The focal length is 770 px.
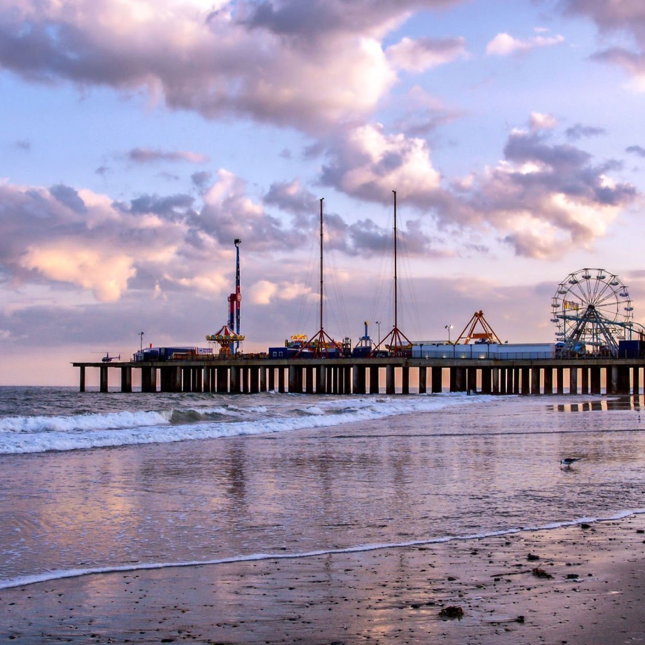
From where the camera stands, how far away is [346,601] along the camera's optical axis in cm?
635

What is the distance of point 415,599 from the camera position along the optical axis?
6.40 meters

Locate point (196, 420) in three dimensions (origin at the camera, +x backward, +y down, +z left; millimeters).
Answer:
(-35816, 4580, 5863)

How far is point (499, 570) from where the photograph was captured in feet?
24.3

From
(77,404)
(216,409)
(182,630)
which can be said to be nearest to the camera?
(182,630)

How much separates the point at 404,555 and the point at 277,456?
38.1ft

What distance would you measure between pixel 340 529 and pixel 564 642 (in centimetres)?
475

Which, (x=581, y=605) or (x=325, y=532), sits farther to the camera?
(x=325, y=532)

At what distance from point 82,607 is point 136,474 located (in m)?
9.47

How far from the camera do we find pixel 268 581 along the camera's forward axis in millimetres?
7091

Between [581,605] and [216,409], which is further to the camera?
[216,409]

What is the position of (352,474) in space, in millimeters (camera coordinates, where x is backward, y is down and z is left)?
(-15492, 3071, -610)

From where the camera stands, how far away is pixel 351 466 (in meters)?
17.0

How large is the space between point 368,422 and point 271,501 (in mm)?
24355

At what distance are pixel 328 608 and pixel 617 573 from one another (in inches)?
114

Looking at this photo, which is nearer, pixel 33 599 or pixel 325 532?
pixel 33 599

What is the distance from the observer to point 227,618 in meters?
5.90

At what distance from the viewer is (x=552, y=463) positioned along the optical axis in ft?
55.9

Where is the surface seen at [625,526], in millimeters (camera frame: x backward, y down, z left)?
(-9725, 2578, -3813)

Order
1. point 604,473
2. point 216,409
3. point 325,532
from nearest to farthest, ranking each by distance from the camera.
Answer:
point 325,532
point 604,473
point 216,409

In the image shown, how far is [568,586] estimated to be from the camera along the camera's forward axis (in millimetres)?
6712

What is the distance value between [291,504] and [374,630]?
6318 millimetres

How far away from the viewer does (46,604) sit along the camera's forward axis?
641cm
